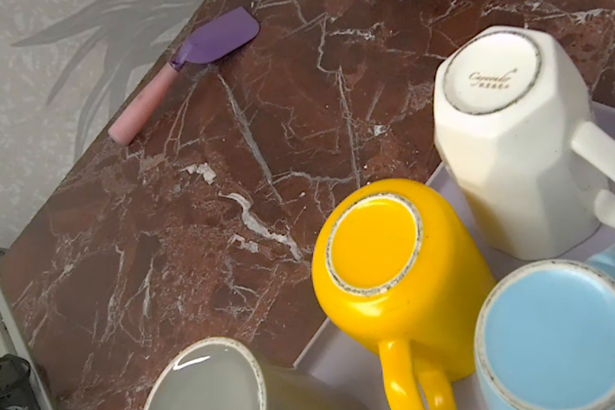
Which way does the light blue mug near x=578, y=372 need to move, left or right, to be horizontally centred in the photo? Answer: left
Direction check: does moving the light blue mug near x=578, y=372 to the yellow mug near x=404, y=280 mean going left or right in the image? Answer: left
Tell me whether the yellow mug near x=404, y=280 is left or right of the white mug near x=530, y=157 in the image. Answer: left
